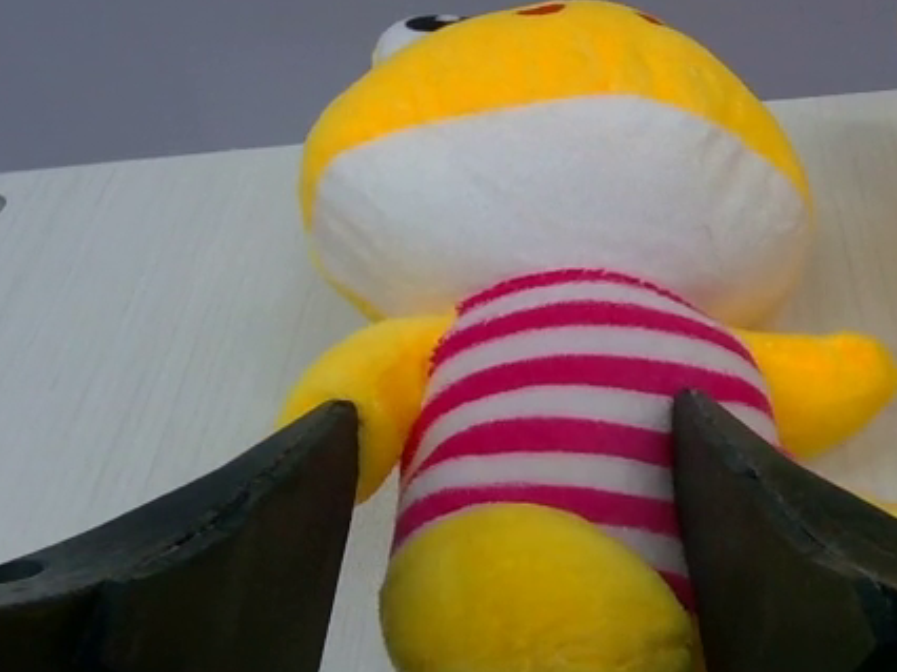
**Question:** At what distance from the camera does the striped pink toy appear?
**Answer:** 5.4in

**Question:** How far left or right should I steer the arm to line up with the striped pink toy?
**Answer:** Right 0.3in

